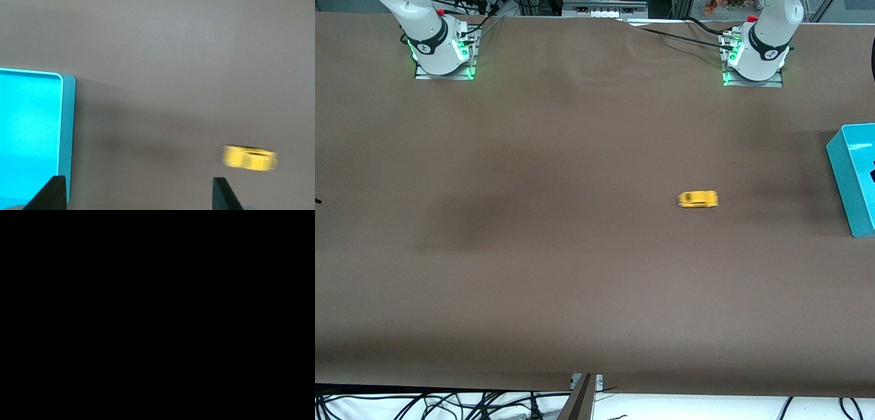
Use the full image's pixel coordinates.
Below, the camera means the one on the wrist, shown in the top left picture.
the car at (250, 157) how wide
0.05 metres
How long is the car at (250, 157), as best you can tell?
0.13 metres
Please give distance of the bin at (68, 124) from the car at (250, 157).
0.41 metres
